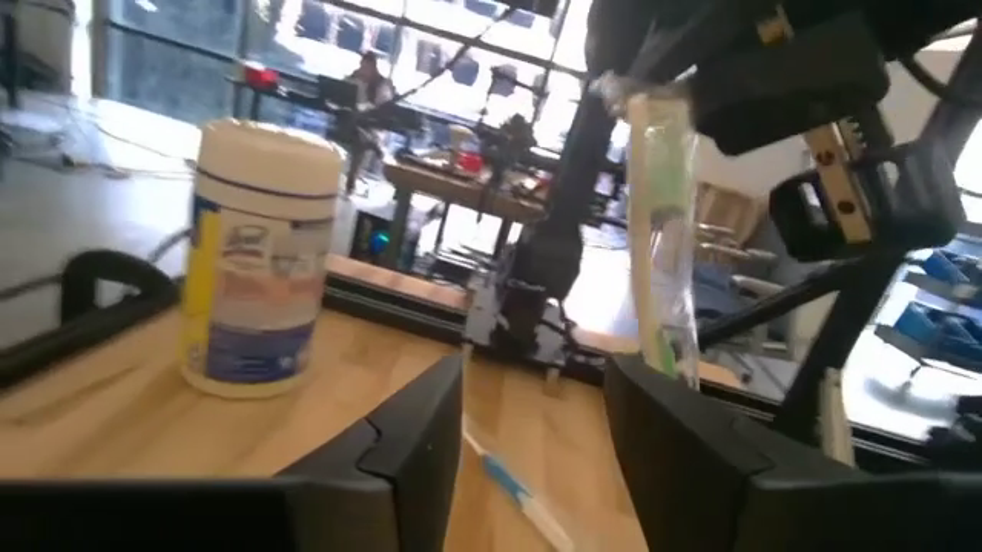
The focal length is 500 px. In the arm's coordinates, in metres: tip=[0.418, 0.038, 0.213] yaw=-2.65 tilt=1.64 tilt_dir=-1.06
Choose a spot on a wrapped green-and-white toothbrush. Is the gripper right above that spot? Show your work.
Wrapped green-and-white toothbrush: pixel (663, 230)
Where the gripper would land: below the picture
Gap right in the picture: about 0.028 m
Gap up in the picture: about 0.034 m
Picture right, in the arm's axes = (cos(yaw), sin(yaw)) = (cos(-2.65), sin(-2.65)) = (-0.882, -0.472)
Picture up, in the arm's axes = (-sin(yaw), cos(yaw)) = (0.472, -0.882)
Move = gap right * picture right + gap up * picture up = 0.028 * (-0.882, -0.472) + 0.034 * (0.472, -0.882) = (-0.009, -0.043) m
Target = tip + move = (0.418, 0.038) + (-0.009, -0.043) = (0.409, -0.005) m
Length of the move = sqrt((-0.009)^2 + (-0.043)^2) = 0.044 m
Lined up (within 0.02 m)? 0.044 >= 0.02, so no
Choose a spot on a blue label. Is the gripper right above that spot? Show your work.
Blue label: pixel (257, 250)
Where the gripper would land: below the picture
Gap right in the picture: about -0.172 m
Gap up in the picture: about 0.255 m
Picture right, in the arm's axes = (cos(yaw), sin(yaw)) = (cos(-2.65), sin(-2.65)) = (-0.882, -0.472)
Picture up, in the arm's axes = (-sin(yaw), cos(yaw)) = (0.472, -0.882)
Move = gap right * picture right + gap up * picture up = -0.172 * (-0.882, -0.472) + 0.255 * (0.472, -0.882) = (0.272, -0.144) m
Target = tip + move = (0.418, 0.038) + (0.272, -0.144) = (0.690, -0.106) m
Length of the move = sqrt(0.272^2 + (-0.144)^2) = 0.308 m
Lined up (within 0.02 m)? 0.308 >= 0.02, so no
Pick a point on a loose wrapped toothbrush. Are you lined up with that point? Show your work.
Loose wrapped toothbrush: pixel (507, 483)
Where the gripper would land: below the picture
Gap right in the picture: about 0.057 m
Gap up in the picture: about 0.238 m
Picture right, in the arm's axes = (cos(yaw), sin(yaw)) = (cos(-2.65), sin(-2.65)) = (-0.882, -0.472)
Picture up, in the arm's axes = (-sin(yaw), cos(yaw)) = (0.472, -0.882)
Move = gap right * picture right + gap up * picture up = 0.057 * (-0.882, -0.472) + 0.238 * (0.472, -0.882) = (0.062, -0.237) m
Target = tip + move = (0.418, 0.038) + (0.062, -0.237) = (0.480, -0.199) m
Length of the move = sqrt(0.062^2 + (-0.237)^2) = 0.245 m
Lined up (within 0.02 m)? 0.245 >= 0.02, so no
